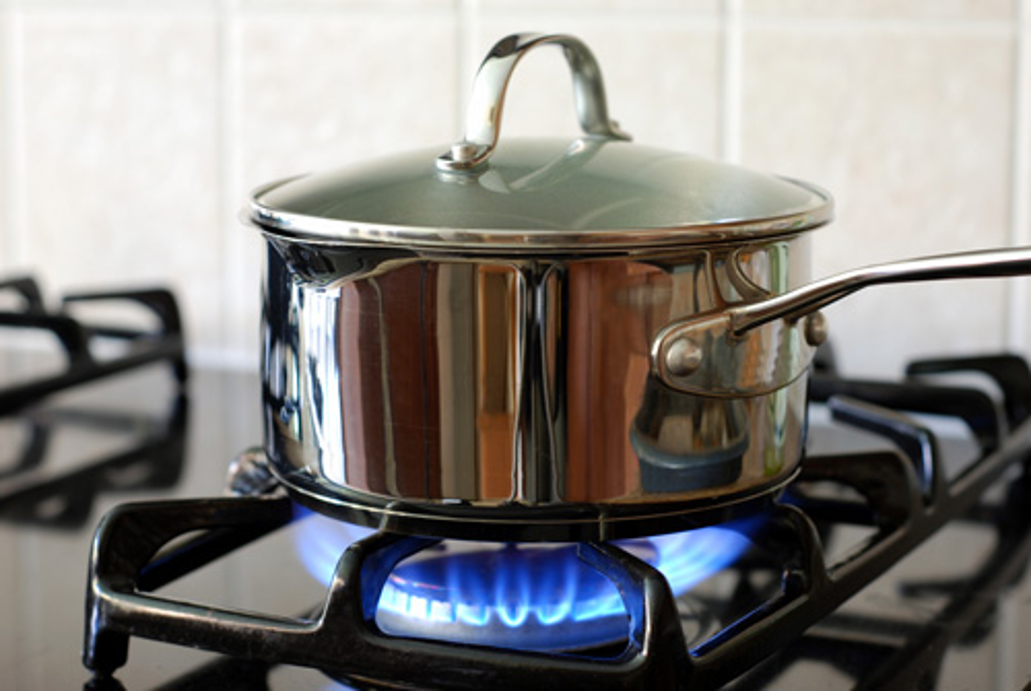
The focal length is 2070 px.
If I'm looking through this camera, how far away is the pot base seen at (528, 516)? I'd say 67.2 cm.
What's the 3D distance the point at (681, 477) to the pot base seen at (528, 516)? They're about 5.3 cm apart.
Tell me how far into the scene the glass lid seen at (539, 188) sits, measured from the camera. I'd estimate 68.4 cm.
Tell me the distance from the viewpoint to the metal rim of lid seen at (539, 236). It's roughly 64.8 cm from the lens.
